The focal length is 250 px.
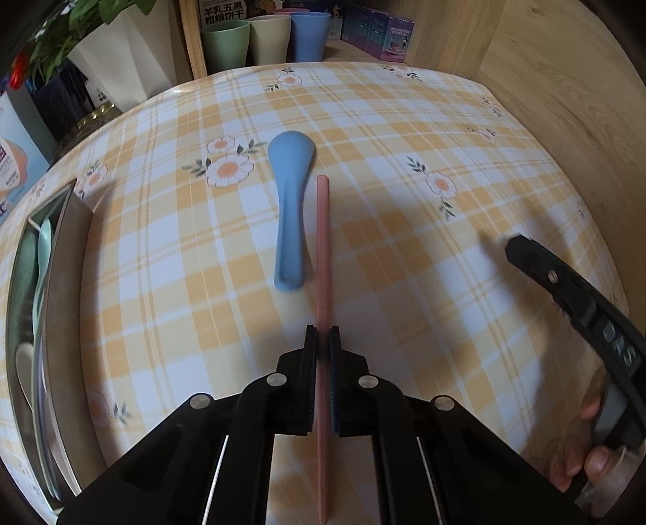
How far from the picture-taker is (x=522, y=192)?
0.205m

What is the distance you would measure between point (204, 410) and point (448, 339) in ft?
0.448

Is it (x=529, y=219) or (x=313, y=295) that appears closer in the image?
(x=313, y=295)

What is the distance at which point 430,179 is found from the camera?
190 millimetres

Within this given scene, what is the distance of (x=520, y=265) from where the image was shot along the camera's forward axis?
0.111 m

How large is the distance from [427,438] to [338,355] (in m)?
0.048

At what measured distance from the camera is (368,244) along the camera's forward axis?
0.518ft

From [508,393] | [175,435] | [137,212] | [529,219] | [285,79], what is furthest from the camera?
[285,79]

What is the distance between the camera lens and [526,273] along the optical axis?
4.27 inches

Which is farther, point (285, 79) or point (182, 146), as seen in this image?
point (285, 79)

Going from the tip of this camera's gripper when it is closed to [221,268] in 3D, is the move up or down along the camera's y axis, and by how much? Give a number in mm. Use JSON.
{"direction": "up", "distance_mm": 35}

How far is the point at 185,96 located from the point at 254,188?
0.205m

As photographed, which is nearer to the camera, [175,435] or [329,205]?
[175,435]

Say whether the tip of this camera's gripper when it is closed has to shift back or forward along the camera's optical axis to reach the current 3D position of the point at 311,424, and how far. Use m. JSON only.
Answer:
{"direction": "back", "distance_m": 0.061}

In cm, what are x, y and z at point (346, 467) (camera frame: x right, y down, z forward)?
(1.3, 10.7, 10.2)

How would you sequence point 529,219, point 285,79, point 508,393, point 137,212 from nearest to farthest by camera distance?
1. point 508,393
2. point 137,212
3. point 529,219
4. point 285,79

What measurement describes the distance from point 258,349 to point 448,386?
4.47 inches

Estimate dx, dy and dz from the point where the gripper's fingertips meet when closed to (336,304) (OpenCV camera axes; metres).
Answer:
(0.009, -0.014, 0.009)

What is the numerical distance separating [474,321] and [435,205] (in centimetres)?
9.4

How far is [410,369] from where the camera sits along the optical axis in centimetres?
12.7

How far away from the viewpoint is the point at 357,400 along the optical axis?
0.237 ft

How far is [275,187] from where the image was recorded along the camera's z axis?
17.2 cm

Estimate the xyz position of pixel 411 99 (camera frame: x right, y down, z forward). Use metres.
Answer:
(0.118, -0.222, 0.256)

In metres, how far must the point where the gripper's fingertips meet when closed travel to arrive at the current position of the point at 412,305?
0.058

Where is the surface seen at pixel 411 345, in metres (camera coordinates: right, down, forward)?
(0.052, 0.044, 0.133)

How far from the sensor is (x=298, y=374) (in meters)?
0.083

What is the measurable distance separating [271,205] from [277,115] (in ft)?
0.394
